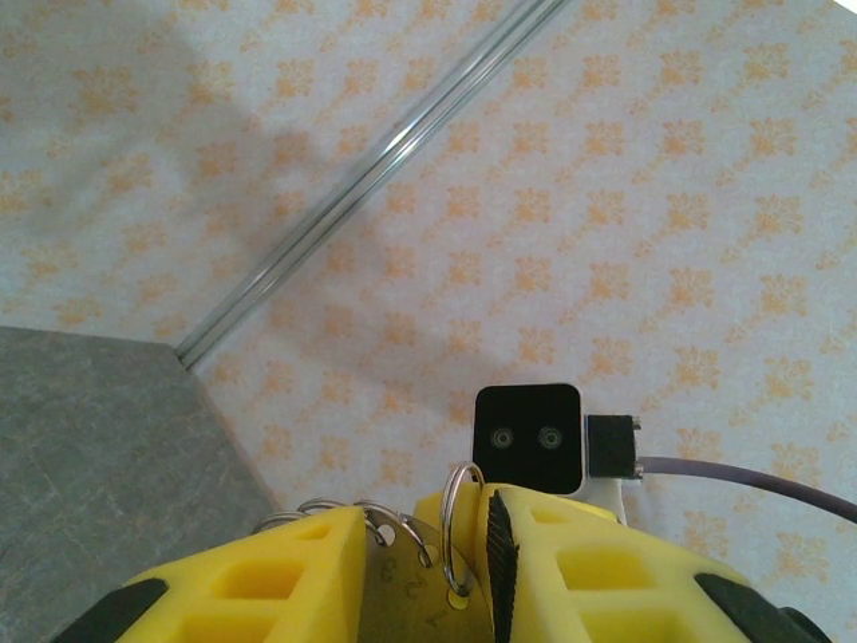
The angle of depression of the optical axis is 8 deg.
